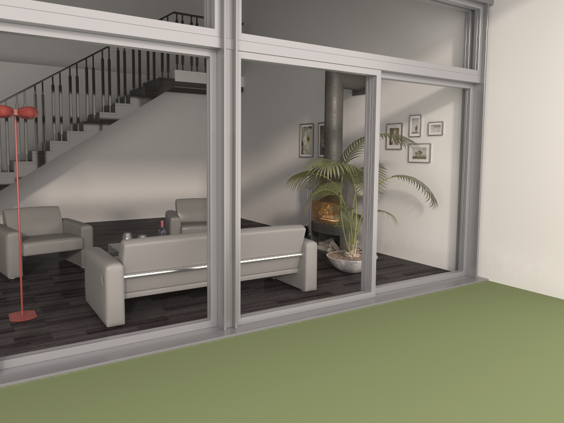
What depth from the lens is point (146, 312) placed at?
4347 millimetres

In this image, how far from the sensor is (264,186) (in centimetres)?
970

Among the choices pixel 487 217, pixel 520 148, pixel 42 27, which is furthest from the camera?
pixel 487 217

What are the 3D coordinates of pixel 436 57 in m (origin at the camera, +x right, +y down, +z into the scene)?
(1.92, -1.68, 6.05)

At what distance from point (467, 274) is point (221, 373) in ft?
11.8

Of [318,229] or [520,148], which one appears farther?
[318,229]

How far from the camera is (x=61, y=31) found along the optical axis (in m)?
3.19

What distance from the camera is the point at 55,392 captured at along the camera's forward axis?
2902mm

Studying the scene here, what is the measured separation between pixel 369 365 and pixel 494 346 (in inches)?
41.5

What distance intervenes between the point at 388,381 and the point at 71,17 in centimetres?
307

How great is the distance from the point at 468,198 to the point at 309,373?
10.9 feet

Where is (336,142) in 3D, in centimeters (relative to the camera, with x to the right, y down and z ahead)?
(76, -71, 686)

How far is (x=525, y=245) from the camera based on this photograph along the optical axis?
517 centimetres

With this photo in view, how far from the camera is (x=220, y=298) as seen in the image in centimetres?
391

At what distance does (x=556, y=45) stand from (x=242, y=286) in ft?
13.1

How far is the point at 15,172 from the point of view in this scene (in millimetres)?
8091

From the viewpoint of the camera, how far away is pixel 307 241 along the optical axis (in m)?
4.94

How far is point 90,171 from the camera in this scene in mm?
9676

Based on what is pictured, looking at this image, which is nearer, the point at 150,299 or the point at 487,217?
the point at 150,299

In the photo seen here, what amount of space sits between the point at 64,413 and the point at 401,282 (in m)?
3.48

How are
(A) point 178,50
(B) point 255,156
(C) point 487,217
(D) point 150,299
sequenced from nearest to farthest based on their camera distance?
(A) point 178,50, (D) point 150,299, (C) point 487,217, (B) point 255,156

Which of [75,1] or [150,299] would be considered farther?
[75,1]

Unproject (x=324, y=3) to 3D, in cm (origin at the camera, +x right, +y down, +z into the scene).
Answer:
(68, -305, 788)
